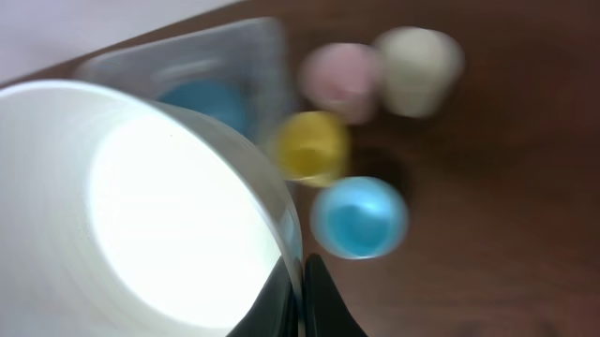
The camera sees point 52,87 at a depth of 0.10 m.
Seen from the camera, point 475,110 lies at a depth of 0.37 m.
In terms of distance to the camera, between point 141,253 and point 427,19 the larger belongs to point 427,19.
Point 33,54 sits 0.64 m from the camera.
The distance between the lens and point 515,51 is 0.37 m.
